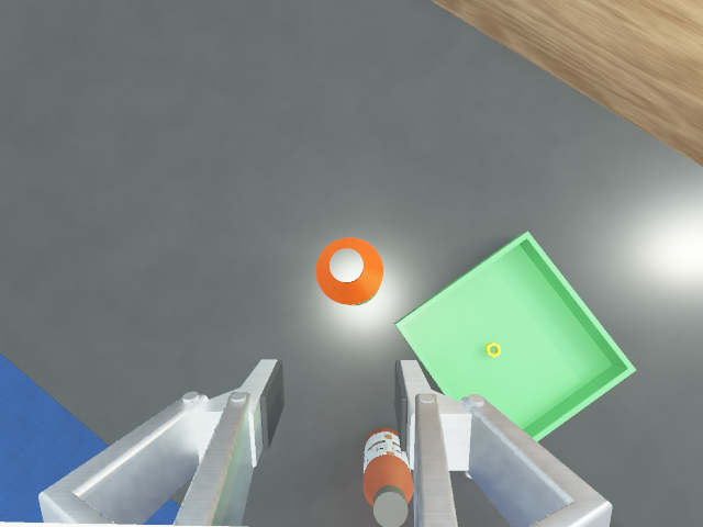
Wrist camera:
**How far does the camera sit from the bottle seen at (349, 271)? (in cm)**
The image puts the bottle seen at (349, 271) at a depth of 34.2 centimetres.

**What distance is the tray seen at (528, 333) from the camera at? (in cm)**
Relative to the camera, the tray seen at (528, 333) sits at a depth of 49.1 centimetres.

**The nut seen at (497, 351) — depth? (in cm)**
Seen from the camera, the nut seen at (497, 351) lies at a depth of 48.5 centimetres.

